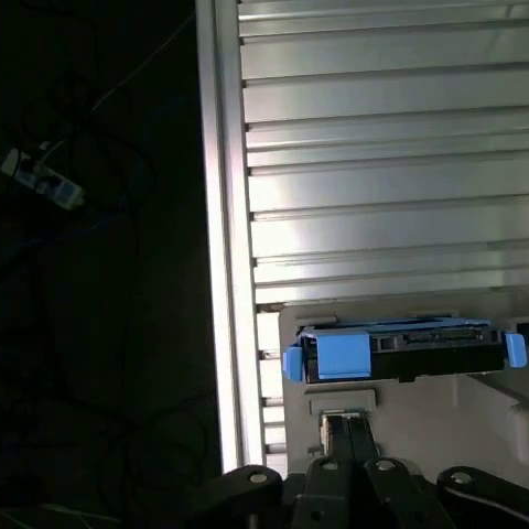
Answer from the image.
Q: How wide must the gripper open to fit around the power strip? A rough figure will do. Spell it out.
A: seventy-six millimetres
Q: Determine whether the disk or the ribbed metal table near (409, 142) is closer to the camera.
A: the disk
Q: How much does the power strip measure along its longest side? A rough figure will do. Spell it out.
A: two hundred thirty-five millimetres
Q: What depth does the camera see the power strip at? A rough figure will do. Spell it out.
A: one thousand one hundred fifty-eight millimetres
Q: How far is the pale holder from where the picture was taken? A rough figure will do. Spell it out.
A: three hundred sixty-two millimetres
